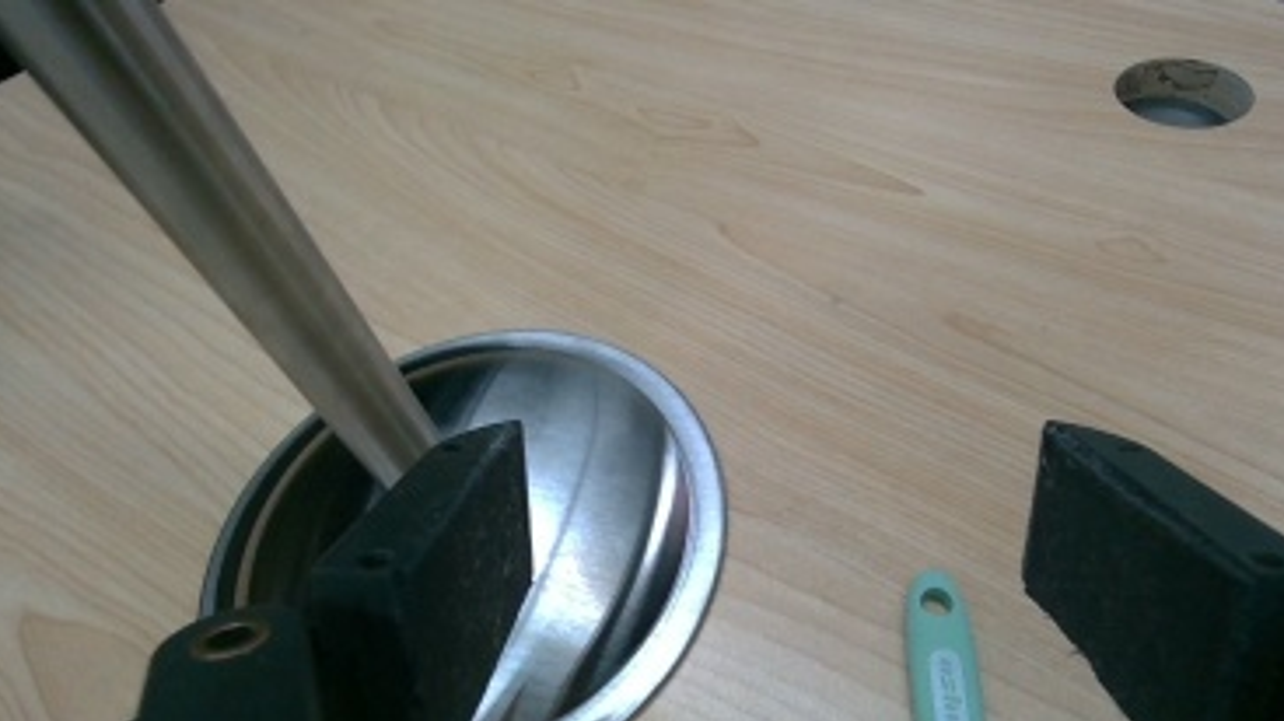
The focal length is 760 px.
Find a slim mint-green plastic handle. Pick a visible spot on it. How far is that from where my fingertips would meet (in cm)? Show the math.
Where the fingertips would meet: at (775, 463), depth ≈ 11.2 cm
Slim mint-green plastic handle: at (942, 638), depth ≈ 17.5 cm
Ahead = object depth - fingertip depth = 17.5 - 11.2 = 6.3 cm
Right of the fingertips ≈ 4.3 cm
Down from the fingertips ≈ 4.4 cm
Distance = sqrt(ahead^2 + right^2 + down^2) = sqrt(6.3^2 + 4.3^2 + 4.4^2) = 8.8 cm
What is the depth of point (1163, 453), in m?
0.20
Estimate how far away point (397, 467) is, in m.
0.17
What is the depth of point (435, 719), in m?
0.07
